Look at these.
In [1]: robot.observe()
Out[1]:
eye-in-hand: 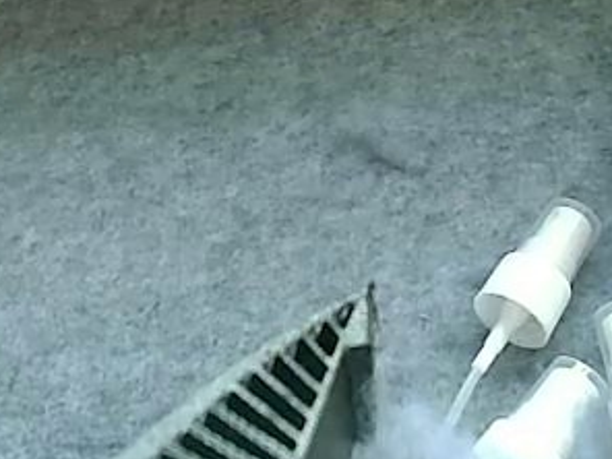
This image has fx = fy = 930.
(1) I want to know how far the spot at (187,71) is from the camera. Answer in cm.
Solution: 37.5 cm
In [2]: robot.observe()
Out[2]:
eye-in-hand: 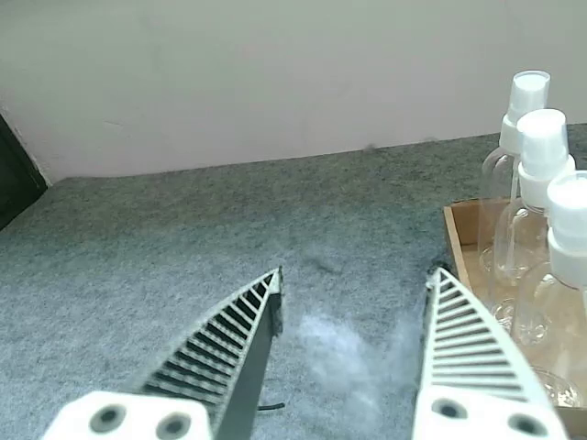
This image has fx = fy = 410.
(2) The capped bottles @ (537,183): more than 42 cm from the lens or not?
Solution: no
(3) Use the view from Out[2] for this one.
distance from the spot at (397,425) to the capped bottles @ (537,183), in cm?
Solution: 14.9 cm
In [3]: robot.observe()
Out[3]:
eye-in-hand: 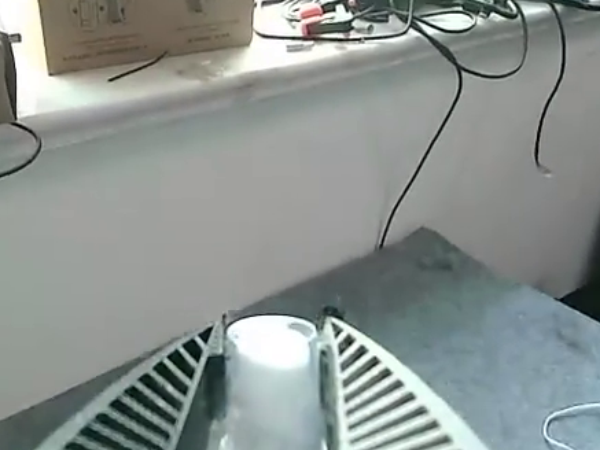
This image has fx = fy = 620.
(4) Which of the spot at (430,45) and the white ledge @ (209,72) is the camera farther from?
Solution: the spot at (430,45)
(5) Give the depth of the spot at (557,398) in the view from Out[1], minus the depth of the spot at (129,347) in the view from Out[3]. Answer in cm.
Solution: -32.6 cm
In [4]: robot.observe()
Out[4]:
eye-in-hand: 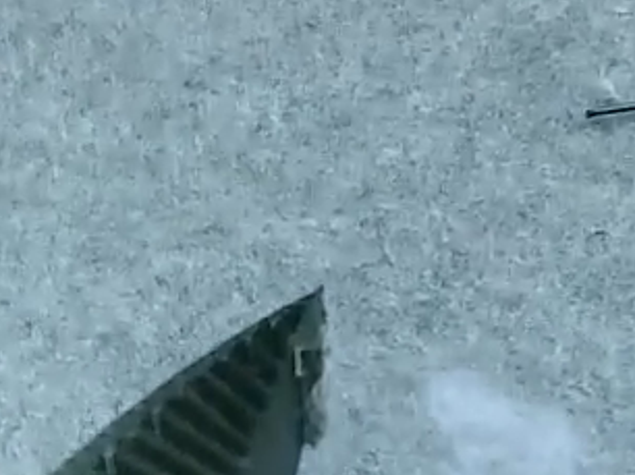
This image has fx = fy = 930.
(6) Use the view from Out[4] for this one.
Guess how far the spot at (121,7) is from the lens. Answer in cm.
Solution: 28.0 cm
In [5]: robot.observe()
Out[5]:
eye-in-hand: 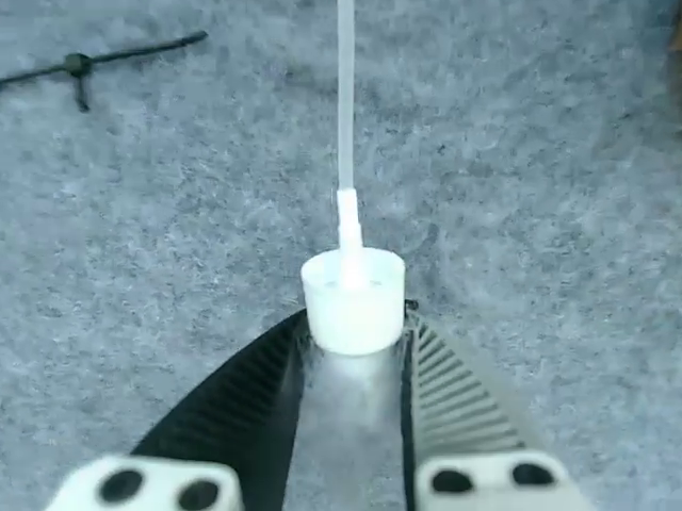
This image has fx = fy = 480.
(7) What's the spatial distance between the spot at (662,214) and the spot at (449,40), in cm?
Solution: 7.7 cm
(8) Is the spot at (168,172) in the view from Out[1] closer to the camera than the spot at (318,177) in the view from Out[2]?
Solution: yes
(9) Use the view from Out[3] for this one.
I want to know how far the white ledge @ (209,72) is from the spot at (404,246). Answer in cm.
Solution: 38.1 cm
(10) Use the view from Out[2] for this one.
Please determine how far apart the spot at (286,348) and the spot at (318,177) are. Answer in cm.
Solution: 21.3 cm
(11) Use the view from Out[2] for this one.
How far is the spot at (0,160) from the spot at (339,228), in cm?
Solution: 44.0 cm
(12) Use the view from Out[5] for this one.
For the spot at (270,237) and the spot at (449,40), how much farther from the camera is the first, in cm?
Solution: 2.4 cm
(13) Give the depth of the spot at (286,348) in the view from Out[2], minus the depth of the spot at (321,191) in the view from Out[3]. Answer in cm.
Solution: -35.3 cm
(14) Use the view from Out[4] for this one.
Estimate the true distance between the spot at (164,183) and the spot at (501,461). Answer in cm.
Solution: 12.2 cm
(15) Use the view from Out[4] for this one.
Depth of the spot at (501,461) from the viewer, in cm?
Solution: 23.7 cm
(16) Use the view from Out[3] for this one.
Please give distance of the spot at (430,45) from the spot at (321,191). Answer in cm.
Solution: 17.2 cm
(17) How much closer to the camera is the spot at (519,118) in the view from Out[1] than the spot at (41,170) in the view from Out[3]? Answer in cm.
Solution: 11.4 cm
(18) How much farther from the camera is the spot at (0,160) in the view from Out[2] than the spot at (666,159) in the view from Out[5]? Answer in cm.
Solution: 39.0 cm
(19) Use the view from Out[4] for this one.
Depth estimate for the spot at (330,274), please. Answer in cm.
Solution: 25.4 cm
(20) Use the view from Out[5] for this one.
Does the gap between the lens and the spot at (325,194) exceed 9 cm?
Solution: yes
